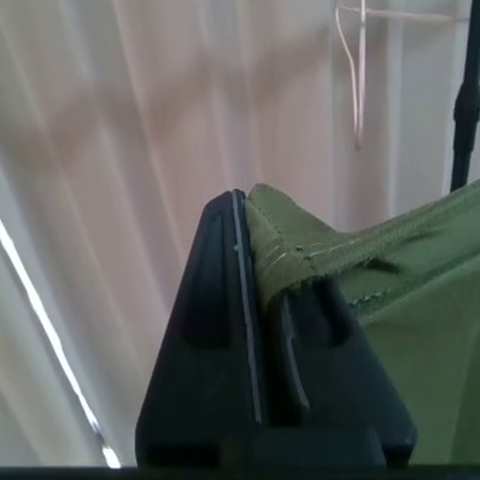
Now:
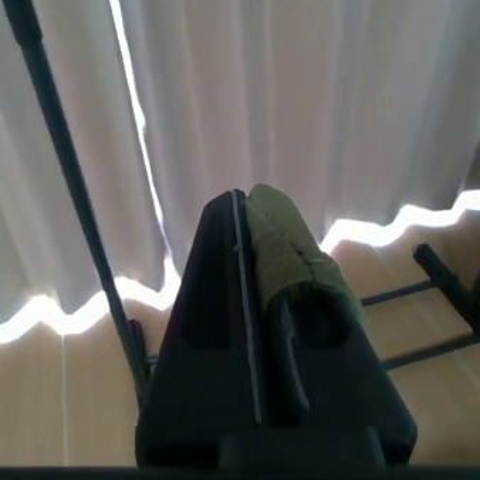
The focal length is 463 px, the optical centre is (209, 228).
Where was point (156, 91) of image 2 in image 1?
[66, 303]
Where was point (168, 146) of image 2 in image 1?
[87, 350]
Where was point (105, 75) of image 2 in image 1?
[9, 302]
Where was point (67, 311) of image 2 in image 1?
out of view
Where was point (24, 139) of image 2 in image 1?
out of view
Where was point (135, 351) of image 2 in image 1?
out of view
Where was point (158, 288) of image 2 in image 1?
out of view
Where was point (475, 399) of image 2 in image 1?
out of view
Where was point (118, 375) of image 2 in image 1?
out of view
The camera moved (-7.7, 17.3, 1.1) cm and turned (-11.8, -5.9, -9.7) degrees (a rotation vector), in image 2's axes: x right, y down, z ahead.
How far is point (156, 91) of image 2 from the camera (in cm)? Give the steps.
Same point in image 1: (66, 303)
Lens distortion: small
With the camera's turn undone = (66, 303) rotated by (11.8, 5.9, 9.7) degrees = (115, 186)
Shift in y = 186 − 91 = 95 px
Pixels from centre = 186 − 228 = -42 px
Depth = (focal length × move down − pixels from centre × move ahead) / shift = (463 × 17.3 − (-42) × 1.1) / 95 = (8009.9 − (-46.2)) / 95 = 8056.1 / 95 = 84.8 cm
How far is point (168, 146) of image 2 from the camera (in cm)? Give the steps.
Same point in image 1: (87, 350)
Lens distortion: small
With the camera's turn undone = (87, 350) rotated by (11.8, 5.9, 9.7) degrees = (129, 234)
Shift in y = 234 − 146 = 88 px
Pixels from centre = 234 − 228 = 6 px
Depth = (focal length × move down − pixels from centre × move ahead) / shift = (463 × 17.3 − 6 × 1.1) / 88 = (8009.9 − 6.6) / 88 = 8003.3 / 88 = 90.9 cm
